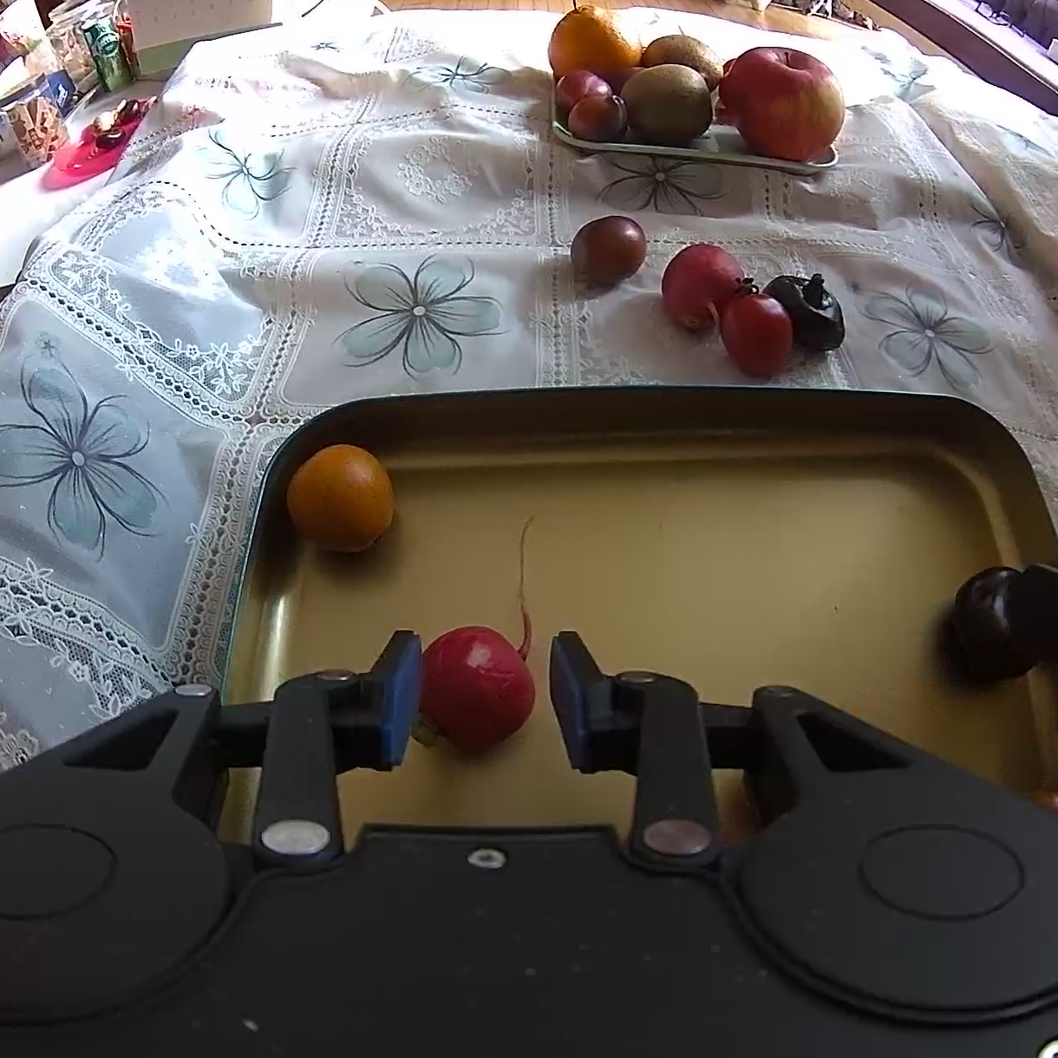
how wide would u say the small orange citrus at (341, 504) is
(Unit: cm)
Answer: roughly 3.6 centimeters
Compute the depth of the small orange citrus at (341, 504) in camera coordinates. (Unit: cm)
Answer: Roughly 21.7 centimeters.
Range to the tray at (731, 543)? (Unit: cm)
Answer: Roughly 22.9 centimeters.
